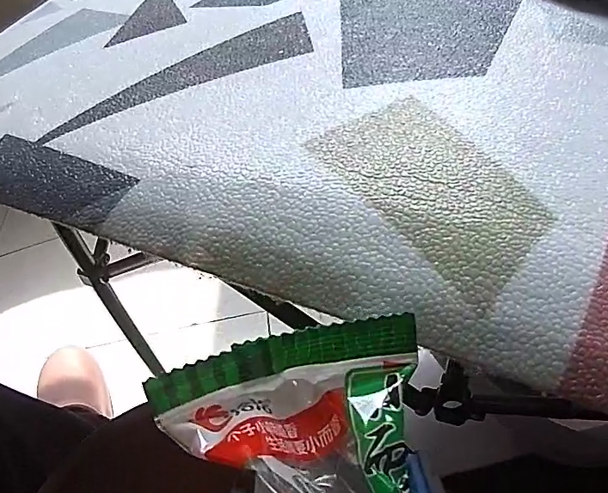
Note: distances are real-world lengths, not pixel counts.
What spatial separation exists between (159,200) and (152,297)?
68.3cm

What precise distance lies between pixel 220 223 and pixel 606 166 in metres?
0.128

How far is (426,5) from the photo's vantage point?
273 millimetres

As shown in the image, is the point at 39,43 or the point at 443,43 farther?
the point at 39,43

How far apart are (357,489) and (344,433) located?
13 millimetres

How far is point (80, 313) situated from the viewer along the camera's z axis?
2.726ft

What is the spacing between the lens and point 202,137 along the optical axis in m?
0.198

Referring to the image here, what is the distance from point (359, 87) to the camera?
0.680 ft

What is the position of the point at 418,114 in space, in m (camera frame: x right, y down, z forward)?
(0.041, -0.049, 0.187)

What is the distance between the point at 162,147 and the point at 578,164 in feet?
0.490

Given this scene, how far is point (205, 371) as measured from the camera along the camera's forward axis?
4.58 inches

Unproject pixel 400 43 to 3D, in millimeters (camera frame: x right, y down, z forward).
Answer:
(44, -98, 235)

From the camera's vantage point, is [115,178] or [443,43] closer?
[115,178]

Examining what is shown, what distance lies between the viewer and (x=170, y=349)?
0.752 m

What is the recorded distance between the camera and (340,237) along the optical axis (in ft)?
0.497

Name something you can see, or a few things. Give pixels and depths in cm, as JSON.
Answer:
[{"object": "green-and-red snack wrapper", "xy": [309, 468], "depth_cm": 10.4}]

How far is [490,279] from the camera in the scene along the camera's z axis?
0.434 ft
